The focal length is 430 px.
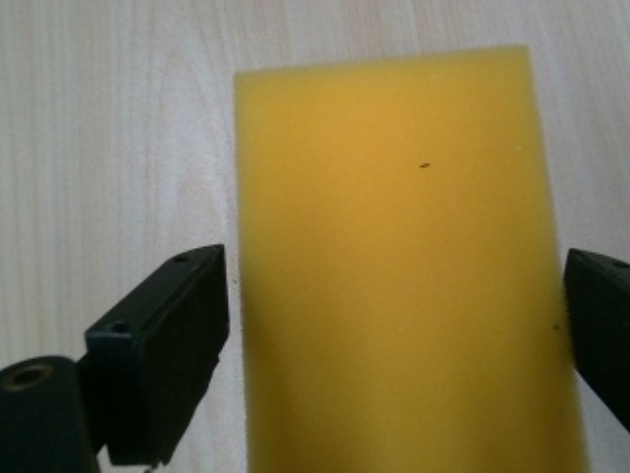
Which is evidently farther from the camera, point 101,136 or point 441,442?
point 101,136

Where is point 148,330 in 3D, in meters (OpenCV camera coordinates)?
(-0.025, 0.014, 0.066)

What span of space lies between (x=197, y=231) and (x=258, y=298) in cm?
5.9

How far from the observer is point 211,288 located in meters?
0.089

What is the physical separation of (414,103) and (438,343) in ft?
0.174

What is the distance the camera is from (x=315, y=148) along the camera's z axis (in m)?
0.096

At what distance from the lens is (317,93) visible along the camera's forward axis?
99mm

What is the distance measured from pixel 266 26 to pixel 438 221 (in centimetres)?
9.3

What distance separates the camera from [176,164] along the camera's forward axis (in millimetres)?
138

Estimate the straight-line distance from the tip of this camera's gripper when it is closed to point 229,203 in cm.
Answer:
5.2

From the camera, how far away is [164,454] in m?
0.070

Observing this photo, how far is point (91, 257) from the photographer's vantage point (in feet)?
0.452

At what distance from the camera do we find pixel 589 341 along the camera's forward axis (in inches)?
3.00

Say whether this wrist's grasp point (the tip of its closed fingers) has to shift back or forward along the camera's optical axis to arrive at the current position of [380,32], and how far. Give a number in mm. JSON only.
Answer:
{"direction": "forward", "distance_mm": 24}

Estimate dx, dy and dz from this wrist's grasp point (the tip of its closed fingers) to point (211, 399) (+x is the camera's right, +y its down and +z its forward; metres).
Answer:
(-0.048, 0.041, 0.015)

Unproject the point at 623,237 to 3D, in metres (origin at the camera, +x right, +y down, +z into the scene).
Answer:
(0.089, 0.000, 0.116)

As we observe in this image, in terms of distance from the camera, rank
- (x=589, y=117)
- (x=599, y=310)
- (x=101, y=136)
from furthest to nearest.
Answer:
(x=101, y=136), (x=589, y=117), (x=599, y=310)

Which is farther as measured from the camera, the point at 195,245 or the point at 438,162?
the point at 195,245

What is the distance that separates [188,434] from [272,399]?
0.062 meters

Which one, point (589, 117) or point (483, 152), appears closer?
point (483, 152)

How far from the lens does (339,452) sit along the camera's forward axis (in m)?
0.084

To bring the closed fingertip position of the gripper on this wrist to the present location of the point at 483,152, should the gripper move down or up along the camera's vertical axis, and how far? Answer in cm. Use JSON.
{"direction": "up", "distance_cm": 2.5}

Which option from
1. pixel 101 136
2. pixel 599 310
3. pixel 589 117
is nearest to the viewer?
pixel 599 310

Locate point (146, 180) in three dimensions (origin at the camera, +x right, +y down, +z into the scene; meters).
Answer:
(-0.053, -0.018, 0.139)

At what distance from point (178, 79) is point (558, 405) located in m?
0.139

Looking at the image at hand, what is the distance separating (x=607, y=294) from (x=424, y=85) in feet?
0.188

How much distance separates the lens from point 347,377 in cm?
7.7
